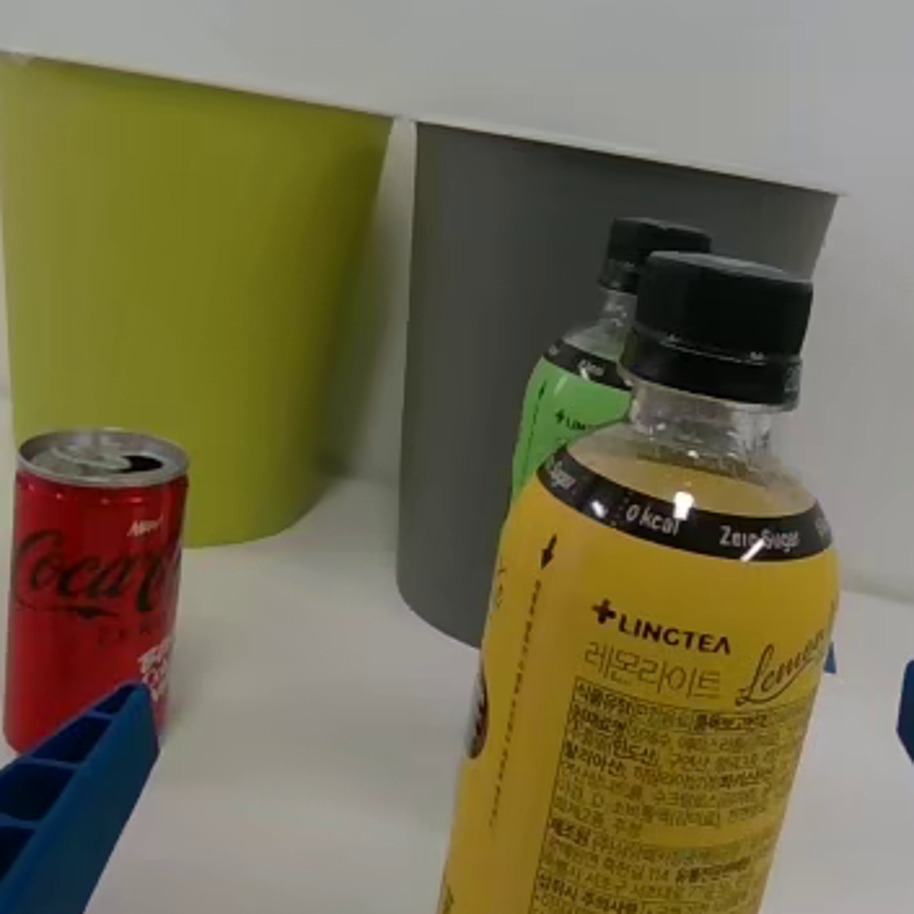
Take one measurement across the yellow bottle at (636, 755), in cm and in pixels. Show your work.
Real span ≈ 5.8 cm
Edge pixels: (473, 728), (792, 781)
Span in the image = sqrt((792 - 473)^2 + (781 - 728)^2) = 323 px
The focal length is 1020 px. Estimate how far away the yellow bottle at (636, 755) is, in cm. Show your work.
Distance from the camera = focal length * real span / span in the image = 1020 * 5.8 / 323 = 18.3 cm
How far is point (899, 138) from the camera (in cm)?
54.3
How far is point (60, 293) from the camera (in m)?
0.469
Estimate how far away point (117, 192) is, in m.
0.446
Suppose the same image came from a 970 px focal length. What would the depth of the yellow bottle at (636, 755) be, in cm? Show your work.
Distance from the camera = focal length * real span / span in the image = 970 * 5.8 / 323 = 17.4 cm
